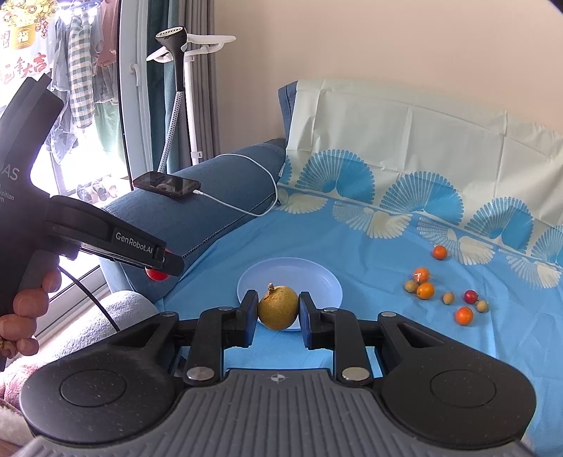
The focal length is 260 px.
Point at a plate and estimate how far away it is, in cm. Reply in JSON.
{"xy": [302, 275], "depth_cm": 54.8}
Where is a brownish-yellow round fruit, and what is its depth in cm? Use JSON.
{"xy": [278, 308], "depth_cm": 12.0}
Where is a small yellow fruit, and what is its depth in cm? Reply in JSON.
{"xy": [448, 297], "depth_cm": 46.2}
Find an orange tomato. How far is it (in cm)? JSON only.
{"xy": [464, 315], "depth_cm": 40.7}
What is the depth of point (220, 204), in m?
0.623
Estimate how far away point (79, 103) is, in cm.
101.6
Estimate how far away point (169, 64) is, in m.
0.829
